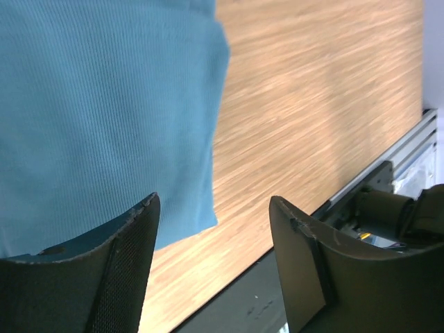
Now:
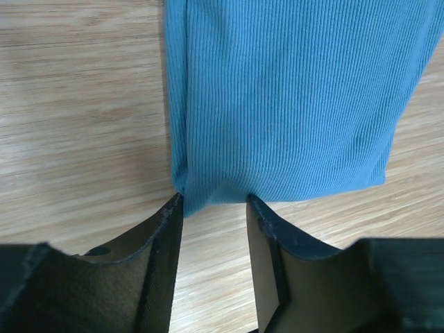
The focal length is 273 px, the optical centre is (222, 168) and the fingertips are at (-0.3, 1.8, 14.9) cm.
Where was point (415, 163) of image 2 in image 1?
[257, 157]
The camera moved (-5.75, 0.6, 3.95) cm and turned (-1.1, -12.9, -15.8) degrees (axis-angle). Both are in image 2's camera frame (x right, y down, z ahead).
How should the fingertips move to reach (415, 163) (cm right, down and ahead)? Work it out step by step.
Match in image 1: (257, 157)
Lens distortion: small
With the camera's turn undone = (257, 157) rotated by (1.1, 12.9, 15.8) degrees = (324, 170)
Parallax in x = 324 - 415 = -91 px
Pixels from centre = 324 - 222 = 102 px
Depth = (focal length * move right - pixels from centre * move ahead) / parallax = (273 * (-5.75) - 102 * 3.95) / (-91) = (-1569.75 - 402.9) / (-91) = -1972.65 / (-91) = 21.7 cm
Right of the camera = (x - centre x) * depth / focal length = (415 - 222) * 21.7 / 273 = 15.3 cm
Down from the camera = (y - centre y) * depth / focal length = (163 - 168) * 21.7 / 273 = -0.4 cm
From the fingertips = (right, down, depth) - fingertips = (15.3, -0.4, 21.7) - (-0.3, 1.8, 14.9) = (15.6, -2.2, 6.8) cm
Would closing now pinch that exact spot? no
